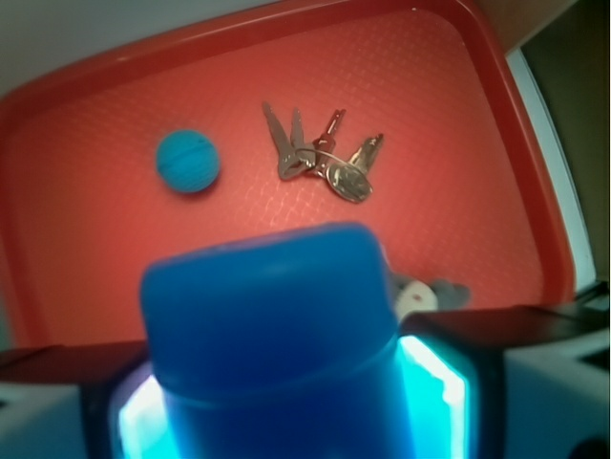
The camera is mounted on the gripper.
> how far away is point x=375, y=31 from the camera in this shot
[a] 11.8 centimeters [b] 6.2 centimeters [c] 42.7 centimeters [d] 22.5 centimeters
[d] 22.5 centimeters
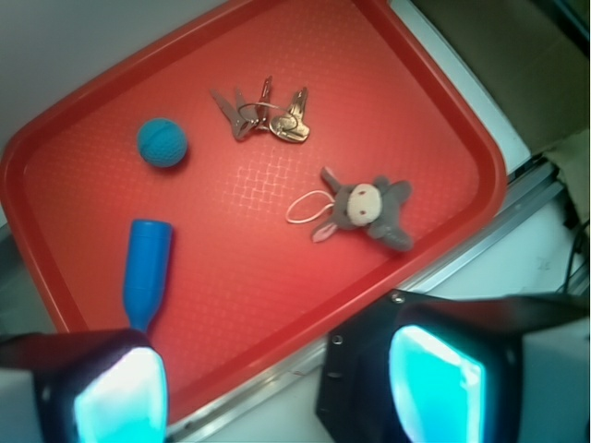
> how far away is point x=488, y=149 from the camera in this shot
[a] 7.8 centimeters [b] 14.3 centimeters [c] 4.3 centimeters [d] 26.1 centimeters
[d] 26.1 centimeters
